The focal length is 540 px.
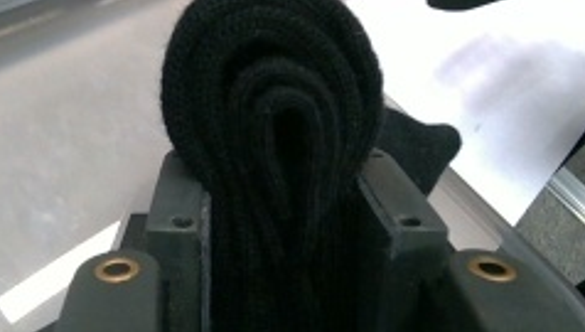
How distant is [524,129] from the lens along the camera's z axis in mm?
260

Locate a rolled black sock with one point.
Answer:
(276, 119)

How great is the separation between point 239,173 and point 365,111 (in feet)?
0.071

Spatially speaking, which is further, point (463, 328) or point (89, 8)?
point (89, 8)

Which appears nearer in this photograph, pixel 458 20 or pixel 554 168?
pixel 554 168

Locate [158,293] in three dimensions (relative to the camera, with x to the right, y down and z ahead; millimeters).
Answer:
(-16, 16, 64)

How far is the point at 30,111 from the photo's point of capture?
16.4cm

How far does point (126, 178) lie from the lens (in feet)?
0.546

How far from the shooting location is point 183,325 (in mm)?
77

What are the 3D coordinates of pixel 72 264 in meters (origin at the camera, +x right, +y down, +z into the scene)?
(-0.063, 0.028, 0.146)

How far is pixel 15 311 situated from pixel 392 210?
10.7cm

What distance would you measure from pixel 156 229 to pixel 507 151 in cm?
20.7

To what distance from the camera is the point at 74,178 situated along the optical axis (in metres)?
0.159

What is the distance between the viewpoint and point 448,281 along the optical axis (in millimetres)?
71

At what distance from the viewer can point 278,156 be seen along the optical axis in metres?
0.083

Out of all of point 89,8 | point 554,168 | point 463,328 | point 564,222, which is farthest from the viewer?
point 564,222

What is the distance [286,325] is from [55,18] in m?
0.155

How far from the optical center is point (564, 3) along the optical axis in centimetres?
33.9
